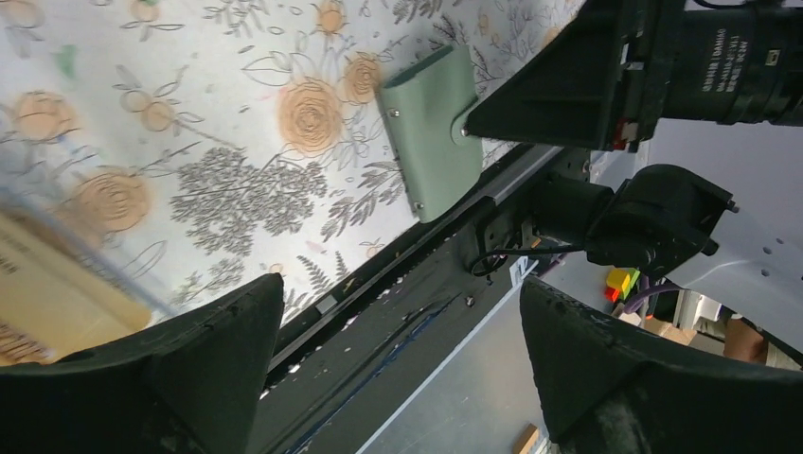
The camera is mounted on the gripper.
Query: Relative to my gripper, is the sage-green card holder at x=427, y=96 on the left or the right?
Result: Right
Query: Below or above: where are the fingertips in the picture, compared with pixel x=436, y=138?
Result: Below
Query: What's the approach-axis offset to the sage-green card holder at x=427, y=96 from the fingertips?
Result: 15.5 cm
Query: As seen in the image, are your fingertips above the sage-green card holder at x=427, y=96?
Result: No
